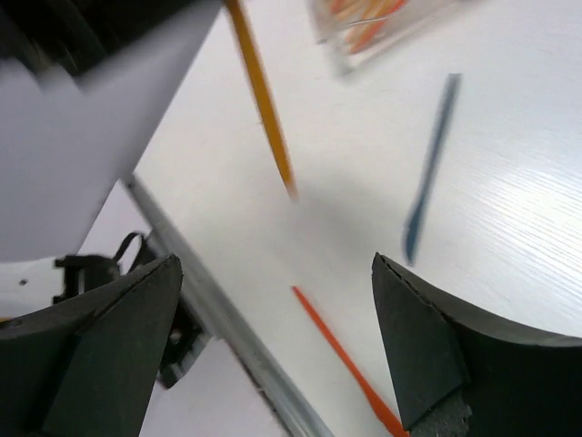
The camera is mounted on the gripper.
Question: How far away does the blue utensil @ <429, 167> sit from the point where this was shot? [mm] Answer in JSON.
Answer: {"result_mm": 338}

Question: How far do you reckon the red-orange utensil @ <336, 350> is from the surface at <278, 367>? [mm] Answer in JSON.
Answer: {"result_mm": 78}

Question: How far is the red-orange utensil @ <336, 350> from where the picture was taken? [mm] Answer in JSON.
Answer: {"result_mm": 354}

Question: The surface at <458, 101> and the blue utensil @ <429, 167>: distance? [mm] Answer in JSON.
Answer: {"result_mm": 69}

Question: depth from camera for the surface at <81, 259>
[mm] Answer in JSON.
Answer: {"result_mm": 430}

Question: Tell me if the surface at <278, 367> is farther away than the surface at <267, 72>. Answer in JSON.
Answer: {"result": false}

Question: Depth of the surface at <479, 211> from the viewer? [mm] Answer in JSON.
Answer: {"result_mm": 304}

Question: So how far away from us is the surface at <133, 276> in this picture? [mm] Answer in JSON.
Answer: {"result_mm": 115}

